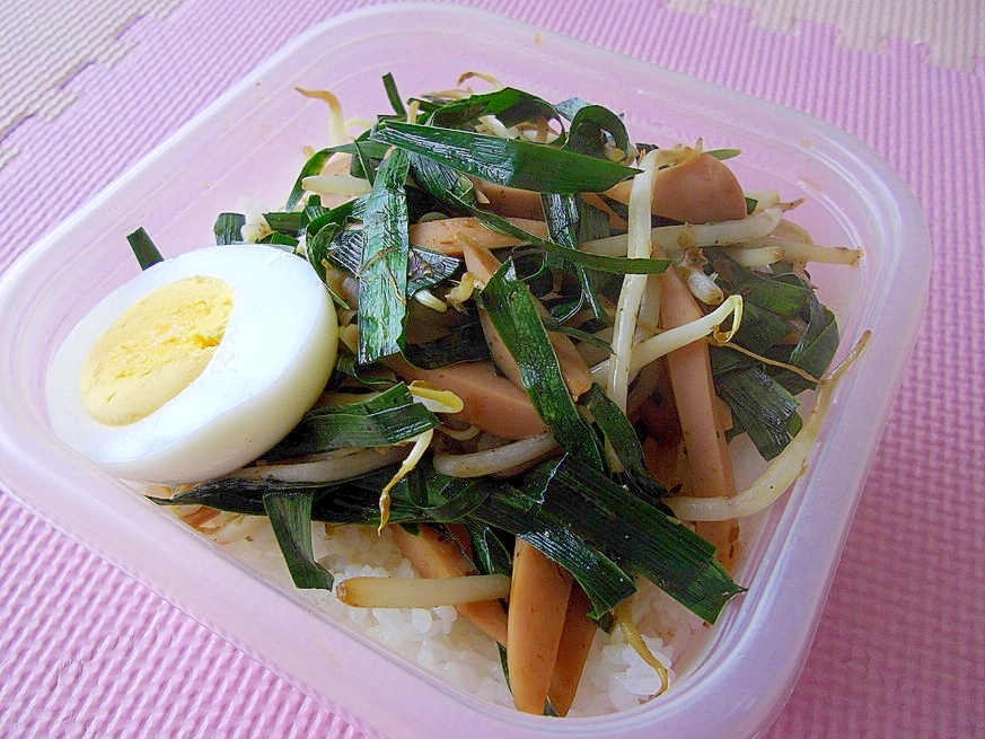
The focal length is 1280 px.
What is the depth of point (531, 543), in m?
0.213
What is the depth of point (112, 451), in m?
0.215
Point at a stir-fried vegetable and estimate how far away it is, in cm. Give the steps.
Pixel: (538, 369)
Endpoints: (392, 81), (662, 679)
Apparent size = √((662 − 392)² + (679 − 81)²) = 656 px
Actual size ≈ 11.4 cm
Depth = focal length × actual size / apparent size = 1280 × 11.4 / 656 = 22.2 cm
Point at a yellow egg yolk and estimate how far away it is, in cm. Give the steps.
Pixel: (155, 350)
Endpoints: (89, 413), (225, 282)
Apparent size = √((225 − 89)² + (413 − 282)²) = 189 px
Actual size ≈ 3.3 cm
Depth = focal length × actual size / apparent size = 1280 × 3.3 / 189 = 22.3 cm
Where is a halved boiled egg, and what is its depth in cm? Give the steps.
Pixel: (194, 363)
Endpoints: (56, 433), (330, 298)
Apparent size = √((330 − 56)² + (433 − 298)²) = 305 px
Actual size ≈ 5.2 cm
Depth = focal length × actual size / apparent size = 1280 × 5.2 / 305 = 21.8 cm
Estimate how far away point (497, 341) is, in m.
0.217
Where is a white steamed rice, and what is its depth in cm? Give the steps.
Pixel: (456, 633)
Endpoints: (202, 528), (673, 680)
Apparent size = √((673 − 202)² + (680 − 528)²) = 495 px
Actual size ≈ 8.5 cm
Depth = focal length × actual size / apparent size = 1280 × 8.5 / 495 = 22.0 cm
